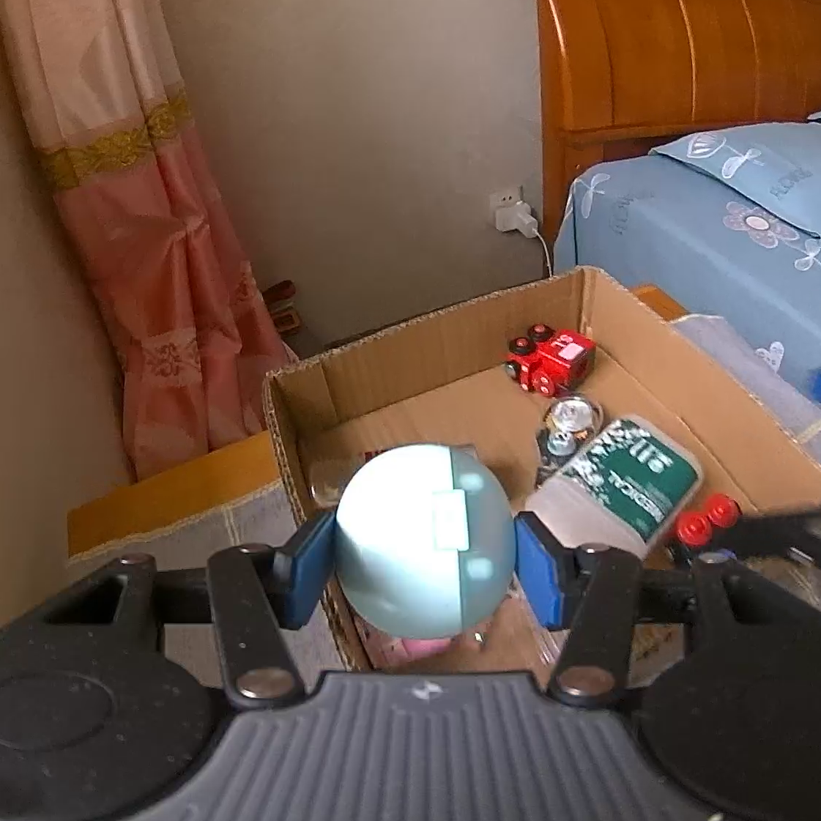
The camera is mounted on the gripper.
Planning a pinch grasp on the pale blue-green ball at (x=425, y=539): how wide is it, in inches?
roughly 1.8 in
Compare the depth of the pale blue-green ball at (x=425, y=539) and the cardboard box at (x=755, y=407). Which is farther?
the cardboard box
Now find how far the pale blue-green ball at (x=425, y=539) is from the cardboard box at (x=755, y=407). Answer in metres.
roughly 0.232 m
